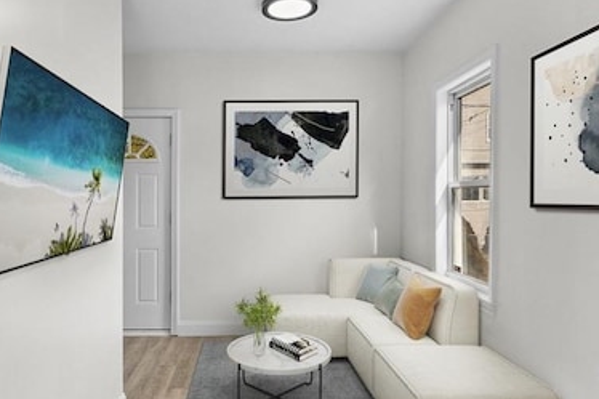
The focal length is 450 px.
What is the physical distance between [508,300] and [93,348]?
2.14m

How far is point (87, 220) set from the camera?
1.78m

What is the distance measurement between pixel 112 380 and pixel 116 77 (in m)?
1.64

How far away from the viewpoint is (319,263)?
4.15 m

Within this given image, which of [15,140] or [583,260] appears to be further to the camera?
[583,260]

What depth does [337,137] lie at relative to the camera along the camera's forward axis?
4.15 meters

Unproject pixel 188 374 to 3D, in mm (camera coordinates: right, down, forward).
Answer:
(-809, 1247, 3147)

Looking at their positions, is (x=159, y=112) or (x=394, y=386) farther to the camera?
(x=159, y=112)

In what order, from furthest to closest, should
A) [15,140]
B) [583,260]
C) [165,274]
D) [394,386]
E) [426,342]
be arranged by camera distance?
[165,274] → [426,342] → [394,386] → [583,260] → [15,140]

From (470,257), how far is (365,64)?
6.47ft

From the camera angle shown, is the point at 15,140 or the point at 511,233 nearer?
the point at 15,140

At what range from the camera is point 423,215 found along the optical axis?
3737mm

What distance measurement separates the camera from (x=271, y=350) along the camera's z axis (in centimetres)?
264

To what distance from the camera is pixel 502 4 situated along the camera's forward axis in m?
2.54

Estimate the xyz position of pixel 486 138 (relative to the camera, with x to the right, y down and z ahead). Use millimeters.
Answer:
(1202, -403, 3063)

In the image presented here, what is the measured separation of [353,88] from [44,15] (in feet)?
9.89

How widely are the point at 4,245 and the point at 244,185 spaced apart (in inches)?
114

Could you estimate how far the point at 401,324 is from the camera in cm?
308

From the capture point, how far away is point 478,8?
2.80 metres

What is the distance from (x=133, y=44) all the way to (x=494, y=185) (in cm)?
301

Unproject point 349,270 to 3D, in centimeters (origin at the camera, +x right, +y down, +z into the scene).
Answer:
(42, 61, 396)

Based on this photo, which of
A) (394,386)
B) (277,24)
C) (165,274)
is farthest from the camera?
(165,274)

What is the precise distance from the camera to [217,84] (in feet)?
13.1
